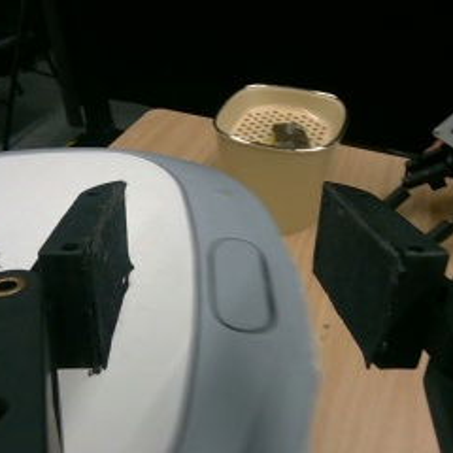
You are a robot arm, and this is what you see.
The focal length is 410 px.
What width must the gripper clear to close on the oval push button? Use centimeters. Answer: roughly 2.0cm
